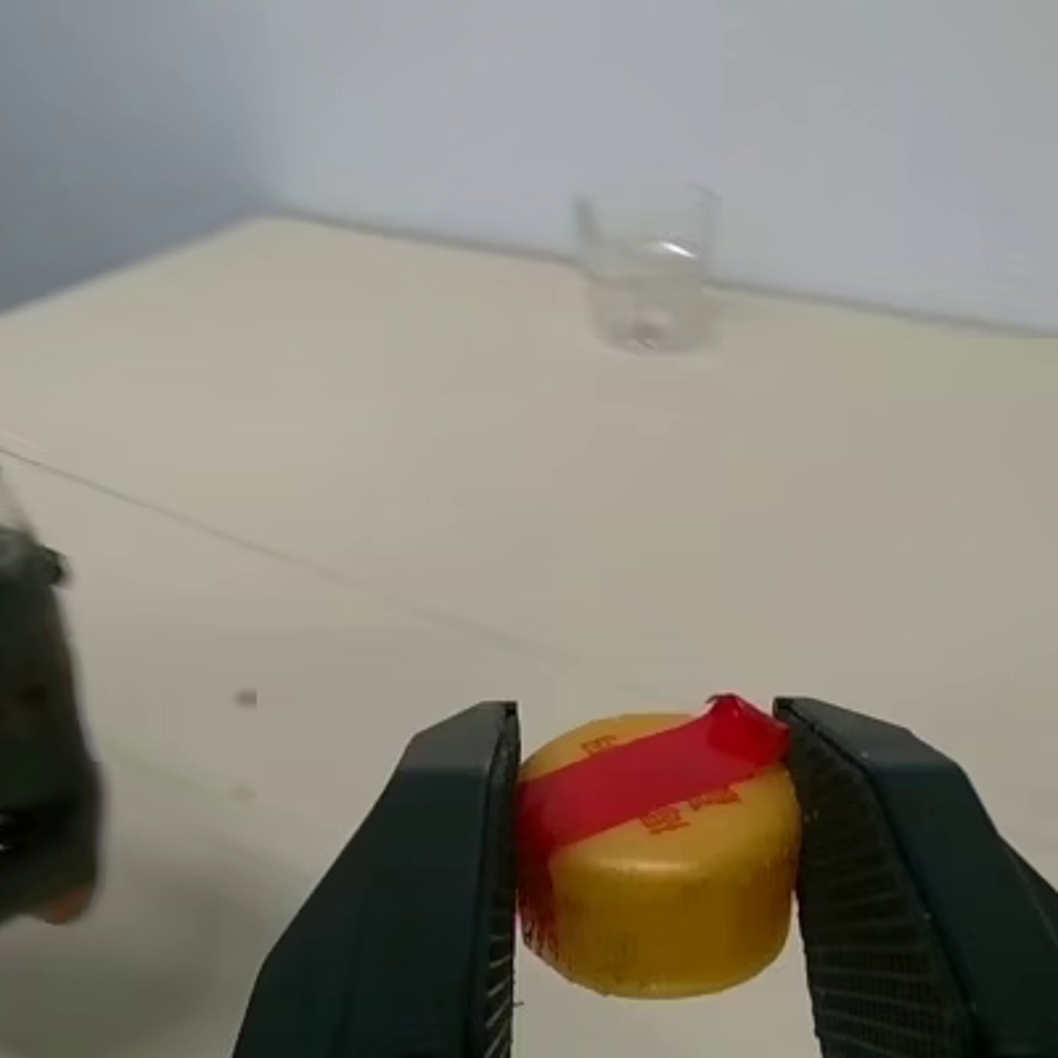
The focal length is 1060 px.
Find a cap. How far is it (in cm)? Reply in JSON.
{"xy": [659, 853], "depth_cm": 8.2}
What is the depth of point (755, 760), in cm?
9.2
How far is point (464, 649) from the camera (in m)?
0.399
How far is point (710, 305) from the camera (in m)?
0.667
